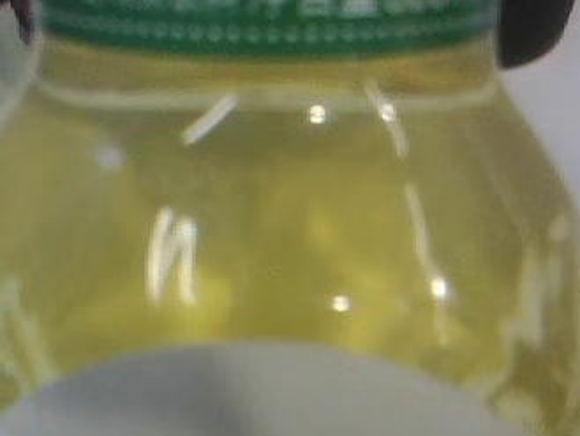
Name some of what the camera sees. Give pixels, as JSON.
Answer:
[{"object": "bottle", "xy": [258, 387]}]

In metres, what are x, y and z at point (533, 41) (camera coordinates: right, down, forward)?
(0.109, -0.079, 0.402)

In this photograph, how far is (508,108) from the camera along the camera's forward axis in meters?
0.396

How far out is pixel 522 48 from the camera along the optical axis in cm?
40.3

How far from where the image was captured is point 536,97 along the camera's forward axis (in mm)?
399

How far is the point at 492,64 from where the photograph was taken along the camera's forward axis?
1.332 ft

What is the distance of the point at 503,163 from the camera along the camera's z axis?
37.5 cm

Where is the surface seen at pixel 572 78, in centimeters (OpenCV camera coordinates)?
(12.7, -6.3, 40.6)

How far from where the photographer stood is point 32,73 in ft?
1.288

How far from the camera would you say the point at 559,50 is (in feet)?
1.365

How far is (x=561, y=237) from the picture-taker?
1.173 feet
